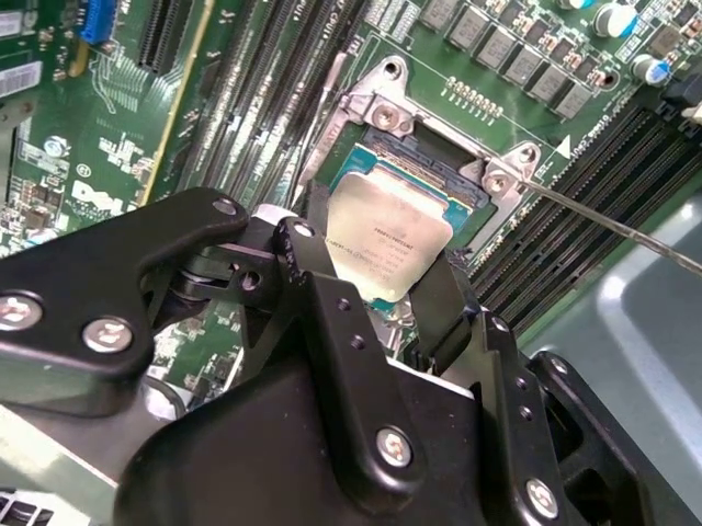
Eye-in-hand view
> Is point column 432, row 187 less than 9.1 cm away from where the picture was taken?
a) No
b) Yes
a)
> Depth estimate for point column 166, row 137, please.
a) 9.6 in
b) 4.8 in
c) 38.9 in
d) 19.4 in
b)
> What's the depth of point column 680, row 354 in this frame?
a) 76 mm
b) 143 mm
b)
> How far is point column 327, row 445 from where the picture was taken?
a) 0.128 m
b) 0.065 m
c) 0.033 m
b)
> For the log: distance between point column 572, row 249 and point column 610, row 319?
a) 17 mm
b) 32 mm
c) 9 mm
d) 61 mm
b)
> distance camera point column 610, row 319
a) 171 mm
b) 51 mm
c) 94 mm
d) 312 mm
a)
